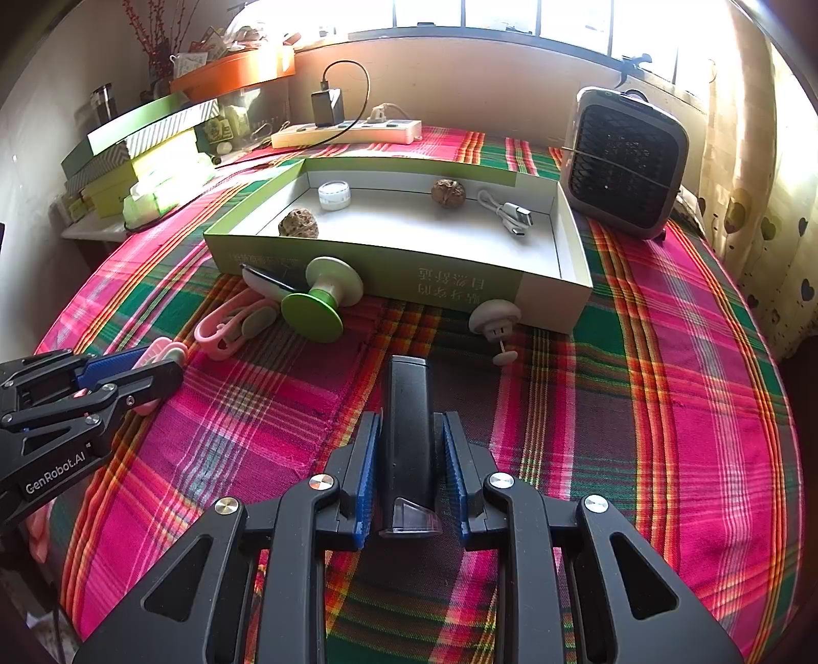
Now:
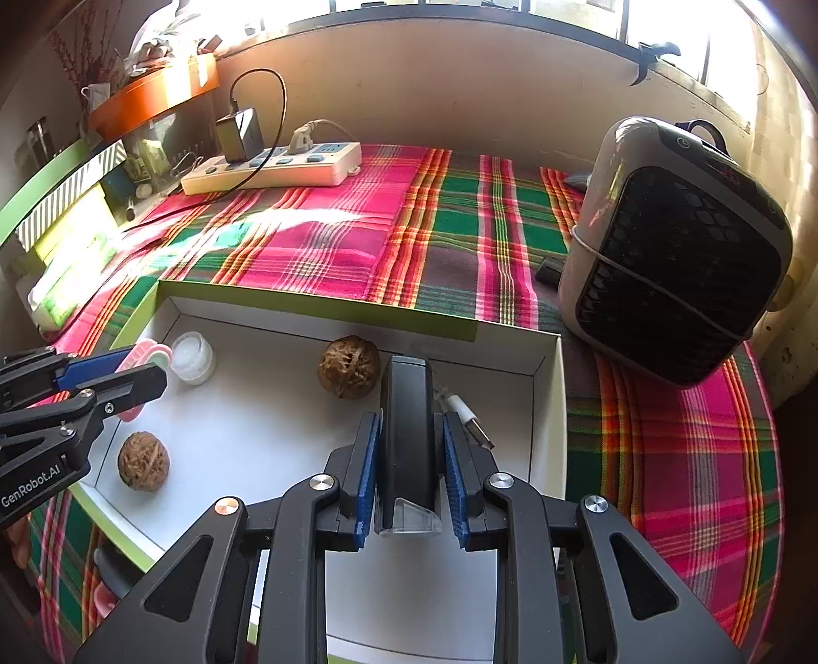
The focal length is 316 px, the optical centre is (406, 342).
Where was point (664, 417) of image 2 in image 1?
[639, 251]
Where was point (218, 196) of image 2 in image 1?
[308, 147]
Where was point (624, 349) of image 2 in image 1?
[601, 206]
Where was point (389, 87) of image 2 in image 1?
[437, 87]
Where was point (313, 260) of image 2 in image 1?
hidden
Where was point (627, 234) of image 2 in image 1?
[587, 138]
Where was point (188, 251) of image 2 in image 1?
hidden
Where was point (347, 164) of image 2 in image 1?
[414, 132]
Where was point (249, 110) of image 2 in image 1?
[337, 90]
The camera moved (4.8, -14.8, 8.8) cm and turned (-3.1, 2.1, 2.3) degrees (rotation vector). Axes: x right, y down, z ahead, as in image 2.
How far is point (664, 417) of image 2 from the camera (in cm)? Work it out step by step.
Match in image 1: (639, 251)
Lens distortion: too large to triangulate
Estimated depth ~ 13.7 cm
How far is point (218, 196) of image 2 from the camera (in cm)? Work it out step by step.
Match in image 1: (308, 147)
Lens distortion: too large to triangulate
Estimated depth ~ 30.8 cm
